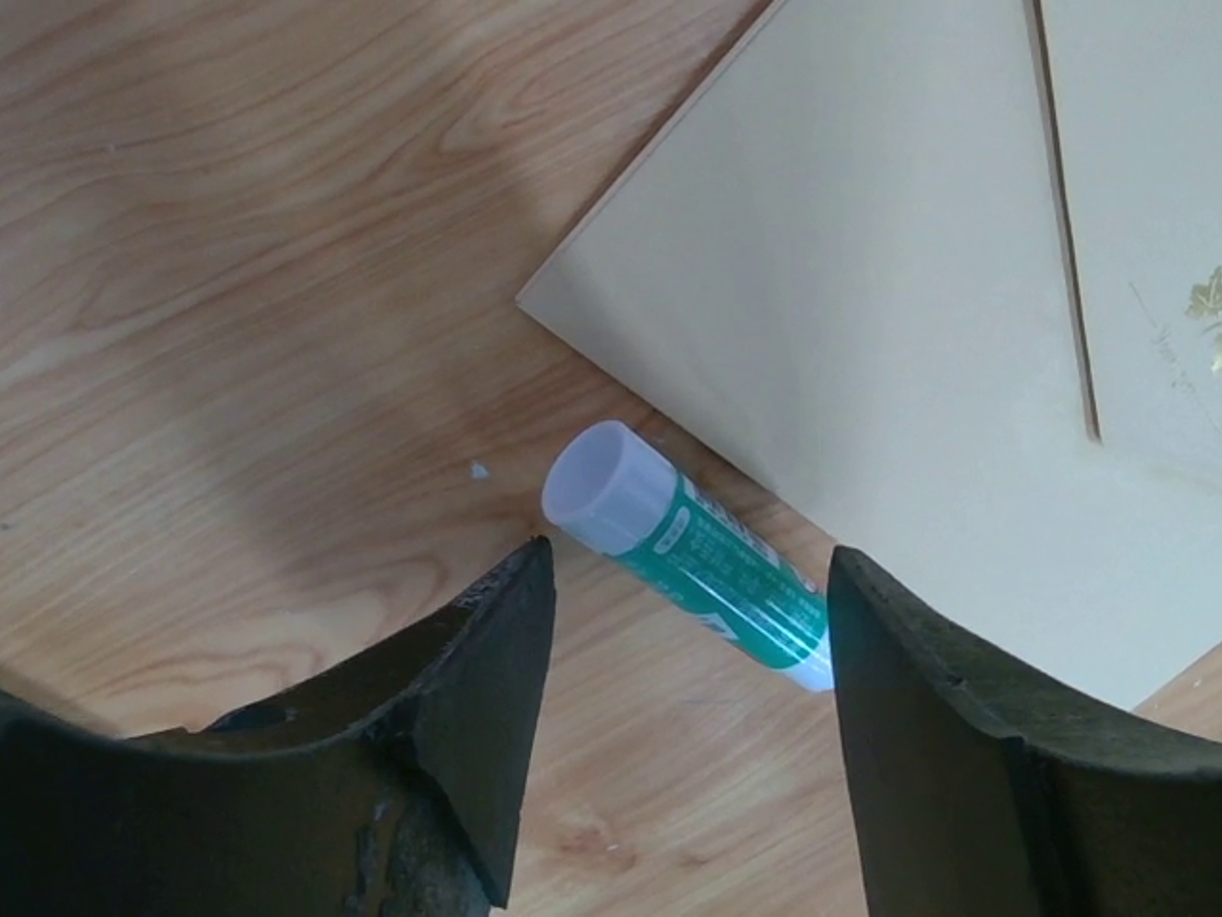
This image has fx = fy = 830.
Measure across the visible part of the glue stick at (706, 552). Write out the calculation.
Physical size ≈ 1.8 cm
Edge pixels: (675, 601), (732, 515)
Apparent size = √((732 − 675)² + (601 − 515)²) = 103 px
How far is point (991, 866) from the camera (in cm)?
6.9
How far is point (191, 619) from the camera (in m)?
0.140
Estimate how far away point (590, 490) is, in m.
0.130
